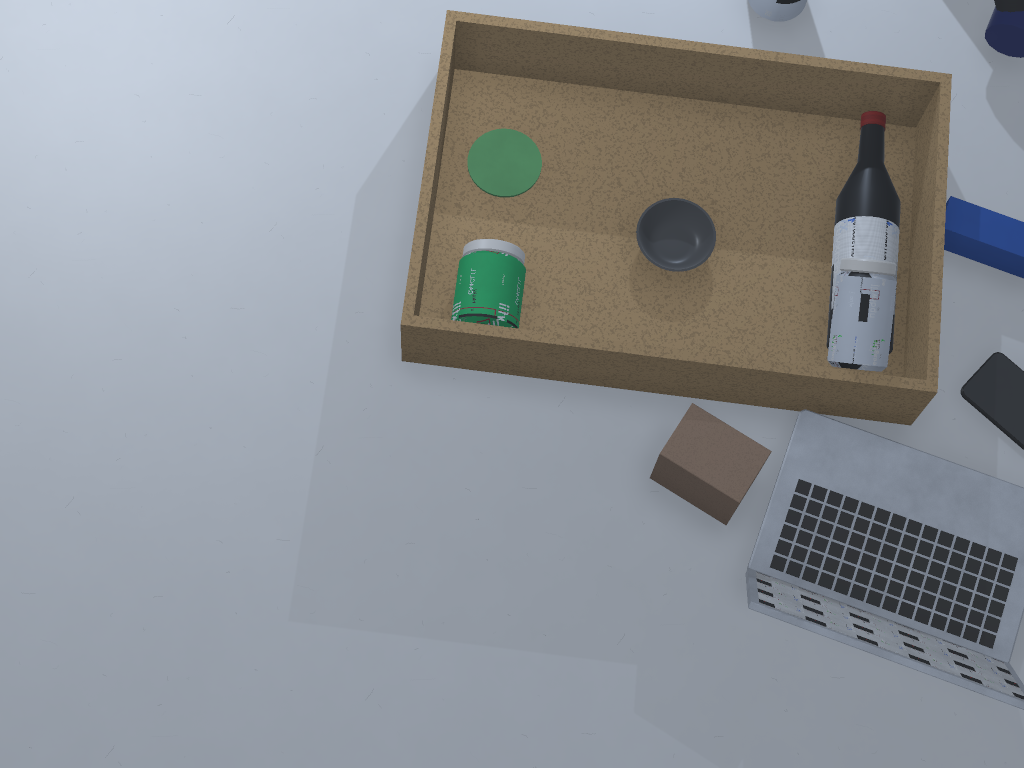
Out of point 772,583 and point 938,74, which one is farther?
point 938,74

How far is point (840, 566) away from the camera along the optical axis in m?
2.13

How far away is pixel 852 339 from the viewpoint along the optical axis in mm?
2087

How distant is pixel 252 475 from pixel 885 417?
0.73 m

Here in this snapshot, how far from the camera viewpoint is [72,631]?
2.08 meters

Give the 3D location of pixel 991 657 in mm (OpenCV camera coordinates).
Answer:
(534, 305, 2098)

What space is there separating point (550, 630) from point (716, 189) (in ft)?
1.91

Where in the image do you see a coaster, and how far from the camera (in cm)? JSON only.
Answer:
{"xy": [504, 163], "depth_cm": 227.9}

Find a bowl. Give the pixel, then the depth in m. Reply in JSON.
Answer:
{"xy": [676, 234], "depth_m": 2.259}

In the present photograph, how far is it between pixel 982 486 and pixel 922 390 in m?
0.16

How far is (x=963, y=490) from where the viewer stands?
7.101ft

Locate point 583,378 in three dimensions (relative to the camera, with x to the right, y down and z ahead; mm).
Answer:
(83, -6, 2180)

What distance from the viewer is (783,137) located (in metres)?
2.31

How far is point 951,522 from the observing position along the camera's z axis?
2151mm

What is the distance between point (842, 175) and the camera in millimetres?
2299

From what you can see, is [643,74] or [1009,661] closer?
[1009,661]

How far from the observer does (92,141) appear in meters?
2.27

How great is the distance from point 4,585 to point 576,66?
90.5 cm
